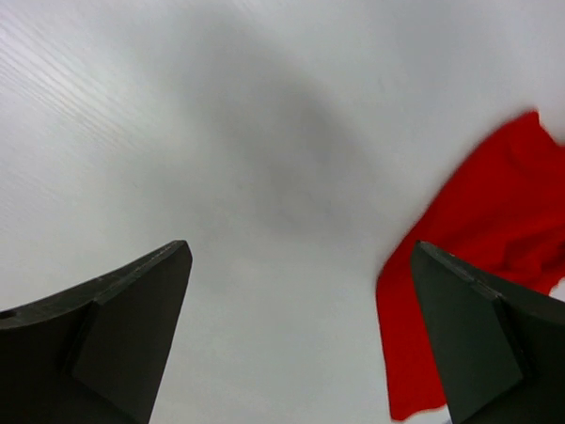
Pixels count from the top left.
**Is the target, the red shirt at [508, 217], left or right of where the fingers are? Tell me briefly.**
Right for the red shirt at [508, 217].

